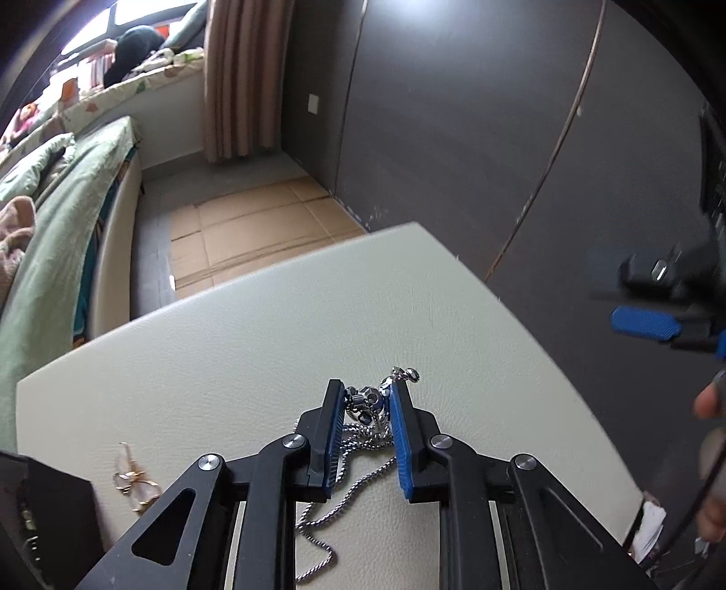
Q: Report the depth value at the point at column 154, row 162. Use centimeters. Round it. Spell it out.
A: one hundred one centimetres
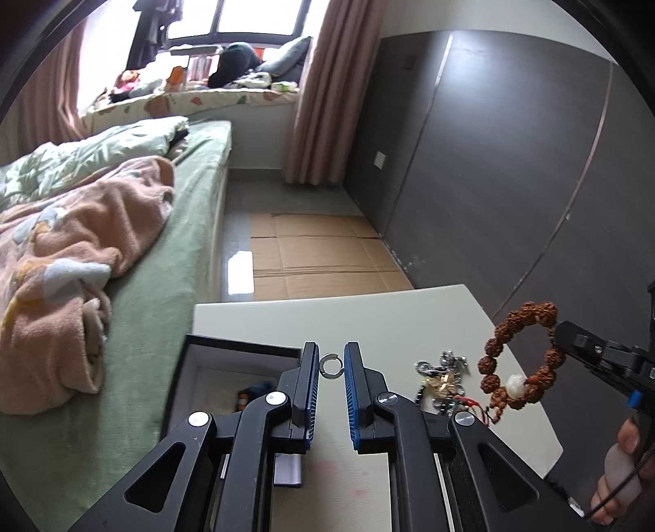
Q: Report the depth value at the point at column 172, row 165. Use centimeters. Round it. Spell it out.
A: forty-six centimetres
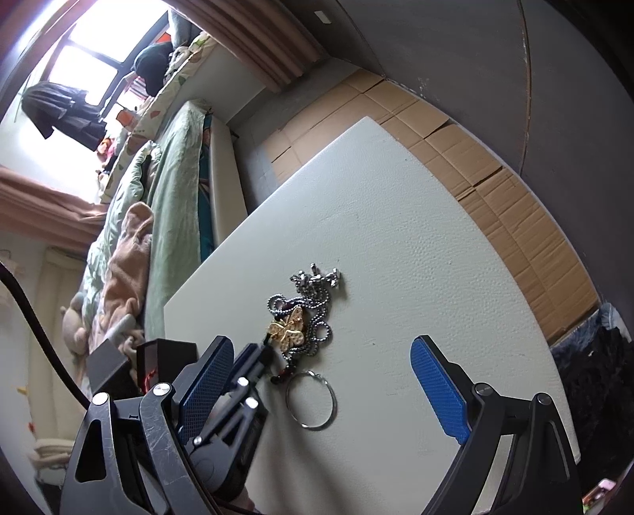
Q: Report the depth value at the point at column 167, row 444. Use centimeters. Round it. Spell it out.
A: four centimetres
